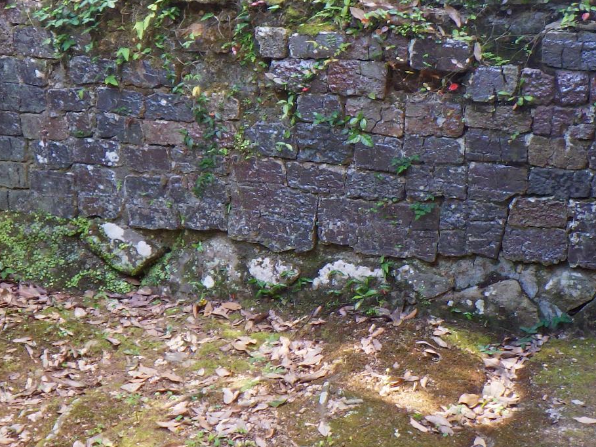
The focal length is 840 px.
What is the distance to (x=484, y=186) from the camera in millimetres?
4766

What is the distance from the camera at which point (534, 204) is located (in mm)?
4721

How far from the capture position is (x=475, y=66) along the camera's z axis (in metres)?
4.61

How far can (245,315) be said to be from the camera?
5.24m

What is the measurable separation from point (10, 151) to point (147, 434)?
2.51 m

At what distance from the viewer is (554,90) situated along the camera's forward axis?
454cm

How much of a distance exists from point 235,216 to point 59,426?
174 centimetres

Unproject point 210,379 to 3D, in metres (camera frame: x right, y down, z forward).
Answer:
(-0.47, 0.83, 4.55)

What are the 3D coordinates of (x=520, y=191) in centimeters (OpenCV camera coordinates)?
(123, -18, 473)

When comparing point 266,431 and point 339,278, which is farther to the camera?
point 339,278

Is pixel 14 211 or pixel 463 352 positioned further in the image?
pixel 14 211

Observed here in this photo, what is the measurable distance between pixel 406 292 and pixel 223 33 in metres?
1.90

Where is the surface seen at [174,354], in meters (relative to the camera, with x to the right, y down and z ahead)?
(-0.71, 0.75, 4.84)

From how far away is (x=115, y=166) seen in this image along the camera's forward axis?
5459mm

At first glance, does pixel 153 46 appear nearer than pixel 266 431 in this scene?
No

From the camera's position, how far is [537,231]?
187 inches

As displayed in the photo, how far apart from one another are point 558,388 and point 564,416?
0.24 meters

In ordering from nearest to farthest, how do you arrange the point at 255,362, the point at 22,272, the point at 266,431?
1. the point at 266,431
2. the point at 255,362
3. the point at 22,272

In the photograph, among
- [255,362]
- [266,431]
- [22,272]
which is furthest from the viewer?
[22,272]

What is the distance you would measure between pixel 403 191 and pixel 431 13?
3.32ft

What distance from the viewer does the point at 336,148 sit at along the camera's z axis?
16.3 ft

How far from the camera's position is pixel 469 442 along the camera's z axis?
3.90 m

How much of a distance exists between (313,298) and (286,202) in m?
0.62
